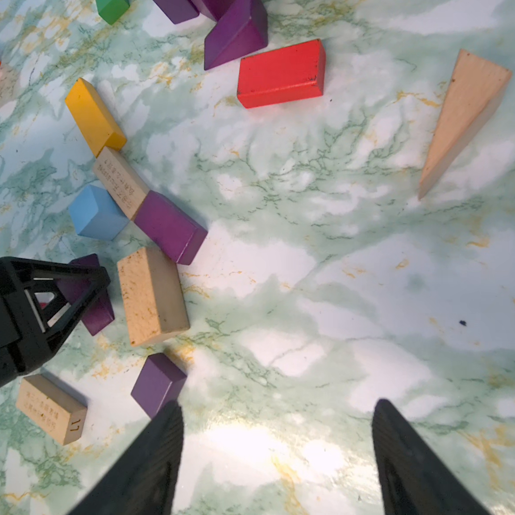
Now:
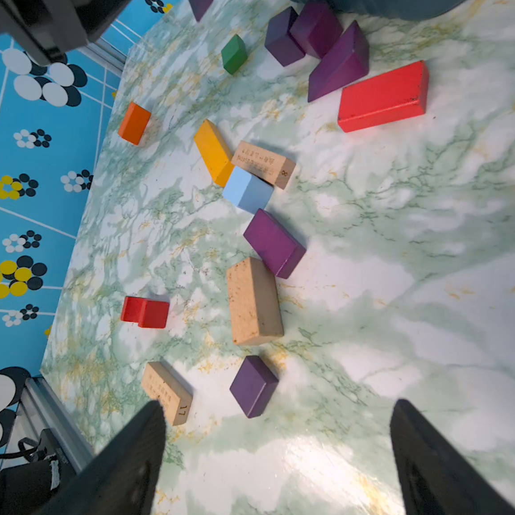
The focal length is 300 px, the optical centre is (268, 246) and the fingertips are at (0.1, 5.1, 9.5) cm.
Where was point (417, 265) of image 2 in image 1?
[318, 248]
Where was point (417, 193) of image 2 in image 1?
[316, 176]
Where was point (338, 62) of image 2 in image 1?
[234, 28]
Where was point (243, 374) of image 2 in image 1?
[146, 375]
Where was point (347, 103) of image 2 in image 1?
[247, 76]
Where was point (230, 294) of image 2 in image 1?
[123, 290]
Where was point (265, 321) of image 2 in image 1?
[167, 316]
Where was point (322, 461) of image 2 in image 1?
[235, 448]
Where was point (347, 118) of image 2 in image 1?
[247, 92]
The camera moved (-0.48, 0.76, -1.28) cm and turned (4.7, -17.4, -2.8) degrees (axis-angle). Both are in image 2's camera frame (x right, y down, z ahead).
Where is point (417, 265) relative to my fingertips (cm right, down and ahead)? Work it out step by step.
Same point in image 1: (318, 248)
Lens distortion: small
Without the rotation = (318, 248) rotated by (-4.7, 17.4, 2.8) degrees = (420, 280)
Parallax in y = 280 - 265 = 15 px
Pixels from centre = 280 - 246 = 34 px
Depth = (focal length · move down - pixels from centre · move ahead) / parallax = (300 · 0.76 - 34 · (-1.28)) / 15 = (228 - (-43.52)) / 15 = 271.52 / 15 = 18.1 cm
Right of the camera = (x - centre x) · depth / focal length = (417 - 268) · 18.1 / 300 = 9.0 cm
Down from the camera = (y - centre y) · depth / focal length = (265 - 246) · 18.1 / 300 = 1.1 cm
From the fingertips = (right, down, depth) - fingertips = (9.0, 1.1, 18.1) - (0.1, 5.1, 9.5) = (8.9, -4.0, 8.6) cm
Between the fingers? no
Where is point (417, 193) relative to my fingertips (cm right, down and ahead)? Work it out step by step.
Same point in image 1: (316, 176)
Lens distortion: small
Without the rotation = (316, 176) rotated by (-4.7, 17.4, 2.8) degrees = (419, 201)
Parallax in y = 201 - 193 = 8 px, too small to triangulate
Estimated depth ≈ 19.3 cm
Right of the camera ≈ 9.5 cm
Down from the camera ≈ -3.2 cm
From the fingertips = (right, down, depth) - fingertips = (9.5, -3.2, 19.3) - (0.1, 5.1, 9.5) = (9.4, -8.3, 9.8) cm
Between the fingers? no
